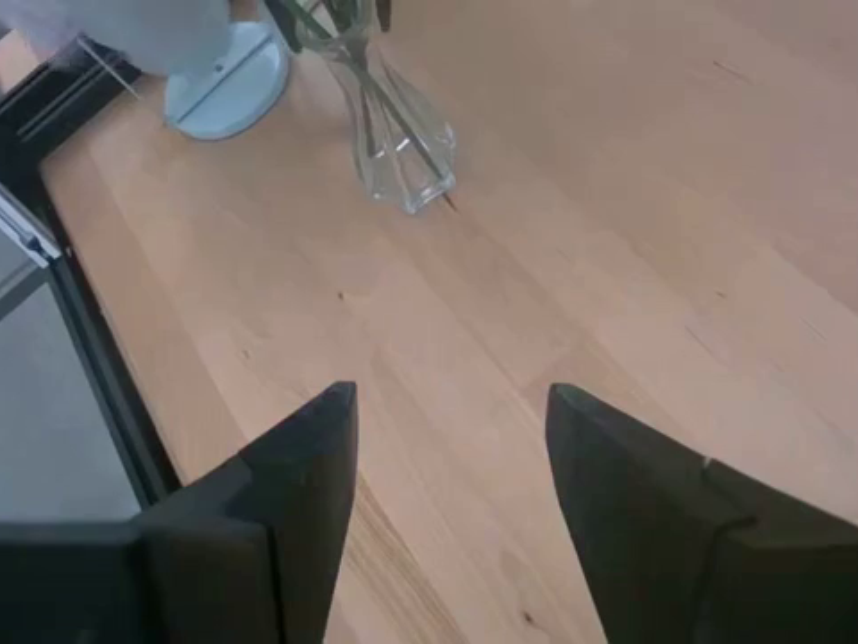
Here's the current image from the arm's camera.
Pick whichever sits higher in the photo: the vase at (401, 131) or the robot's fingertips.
The vase at (401, 131)
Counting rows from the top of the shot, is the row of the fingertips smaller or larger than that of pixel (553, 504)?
Smaller
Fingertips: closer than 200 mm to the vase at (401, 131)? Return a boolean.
False
